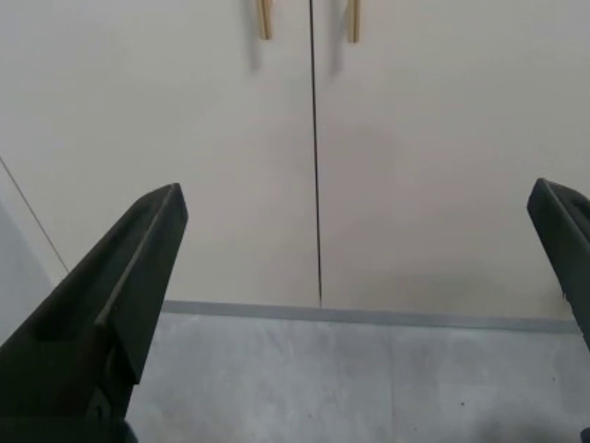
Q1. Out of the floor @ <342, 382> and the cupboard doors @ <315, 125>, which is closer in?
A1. The cupboard doors is closer.

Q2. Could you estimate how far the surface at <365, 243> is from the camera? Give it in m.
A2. 0.622 m.

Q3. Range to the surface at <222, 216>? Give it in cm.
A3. Roughly 61.7 cm from the viewpoint.

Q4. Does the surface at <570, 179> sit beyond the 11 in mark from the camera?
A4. Yes.

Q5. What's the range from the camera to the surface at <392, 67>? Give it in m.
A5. The camera is 0.446 m from the surface at <392, 67>.

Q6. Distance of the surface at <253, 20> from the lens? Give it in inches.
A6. It's 17.0 in away.

